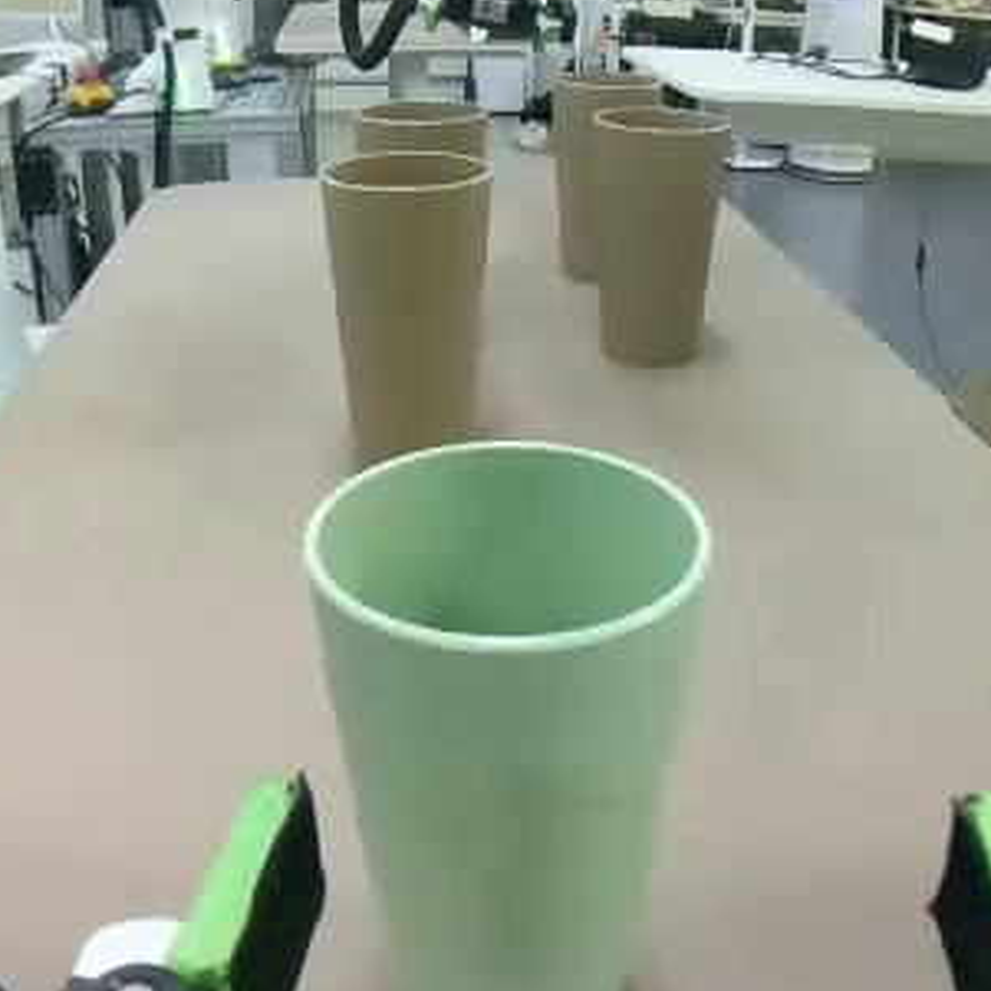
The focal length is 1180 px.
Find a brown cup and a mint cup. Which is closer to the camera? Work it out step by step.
Brown cup: pixel (660, 156), depth ~ 70.1 cm
Mint cup: pixel (505, 590), depth ~ 30.3 cm
Depths: 30.3 < 70.1
Answer: mint cup
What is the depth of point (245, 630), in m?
0.491
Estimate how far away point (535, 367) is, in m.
0.769
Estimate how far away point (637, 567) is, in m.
0.284
